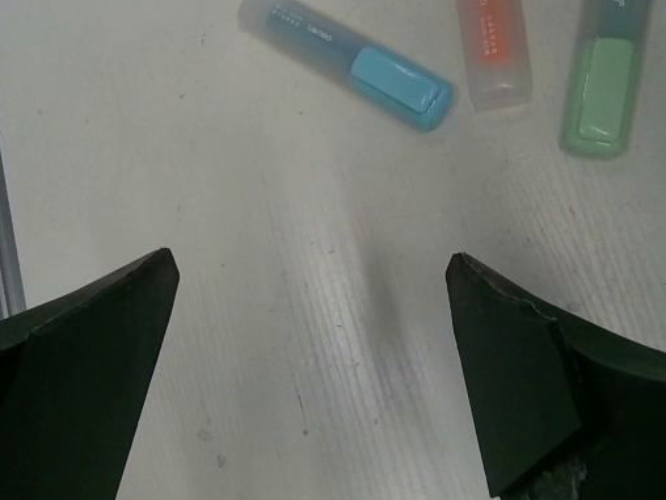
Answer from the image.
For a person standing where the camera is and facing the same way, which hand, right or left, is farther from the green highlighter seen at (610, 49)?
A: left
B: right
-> A: left
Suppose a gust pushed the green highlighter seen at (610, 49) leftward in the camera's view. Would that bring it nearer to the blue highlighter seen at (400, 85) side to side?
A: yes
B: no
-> A: yes
